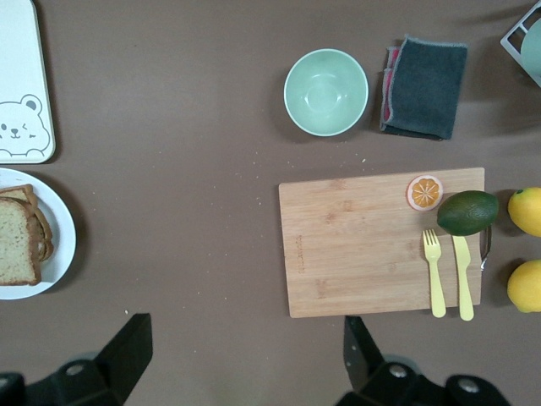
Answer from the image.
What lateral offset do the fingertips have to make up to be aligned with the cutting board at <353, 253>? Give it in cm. 15.0 right
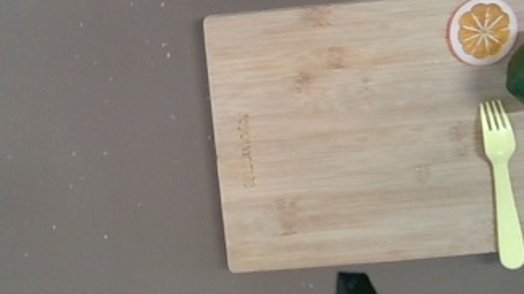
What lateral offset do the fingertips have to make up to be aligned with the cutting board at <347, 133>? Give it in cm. 14.4 right
